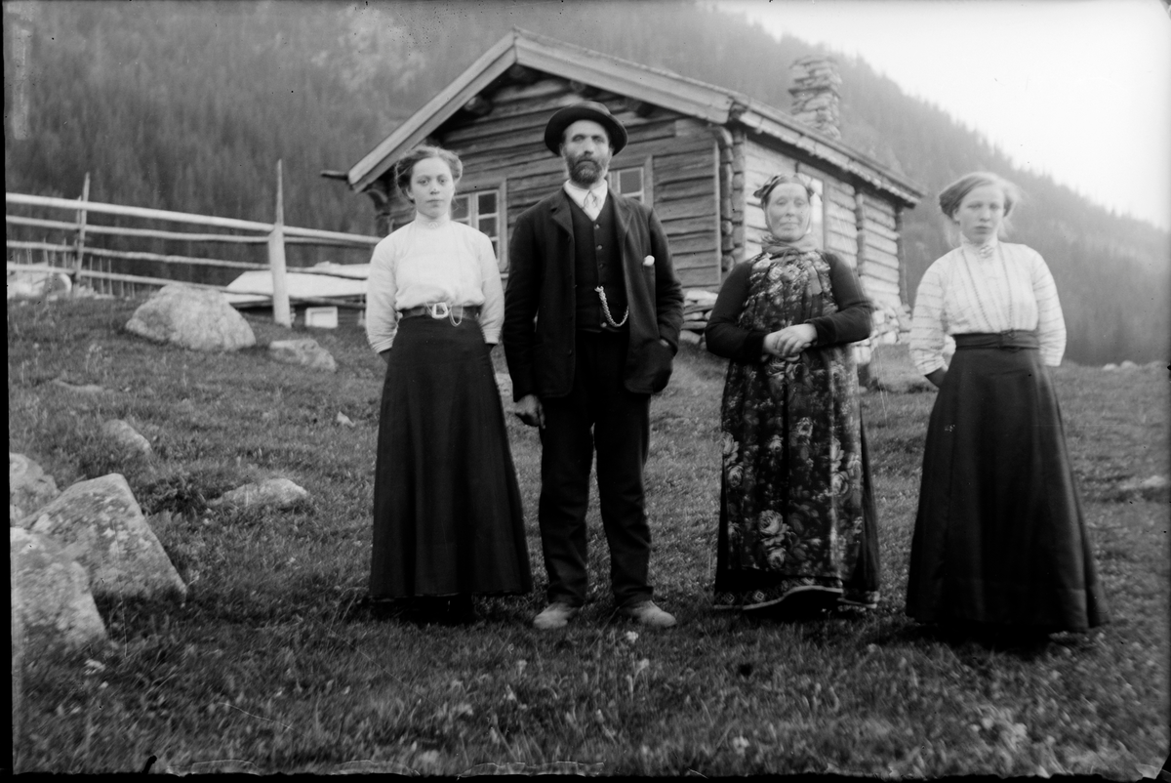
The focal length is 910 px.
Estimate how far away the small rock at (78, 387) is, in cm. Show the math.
Opposite edges: (51, 382), (105, 392)
Real size ≈ 34.1 cm
Size in the image = √((105 - 51)² + (392 - 382)²) = 55 px
Distance from the camera = focal length · real size / size in the image = 910 · 34.1 / 55 = 564.2 cm
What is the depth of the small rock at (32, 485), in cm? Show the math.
Opposite edges: (15, 452), (15, 526)
Real size ≈ 37.0 cm
Size in the image = 526 - 452 = 74 px
Distance from the camera = focal length · real size / size in the image = 910 · 37.0 / 74 = 455.0 cm
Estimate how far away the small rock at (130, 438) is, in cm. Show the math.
Opposite edges: (106, 421), (151, 455)
Real size ≈ 32.6 cm
Size in the image = √((151 - 106)² + (455 - 421)²) = 56 px
Distance from the camera = focal length · real size / size in the image = 910 · 32.6 / 56 = 529.8 cm
